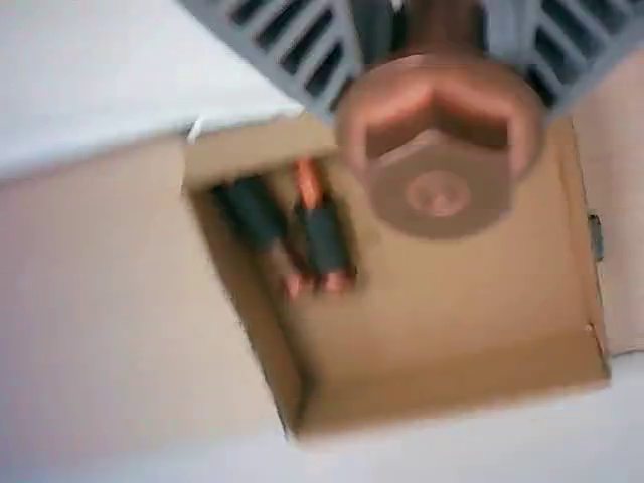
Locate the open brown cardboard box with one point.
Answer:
(453, 372)

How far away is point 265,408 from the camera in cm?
34.8
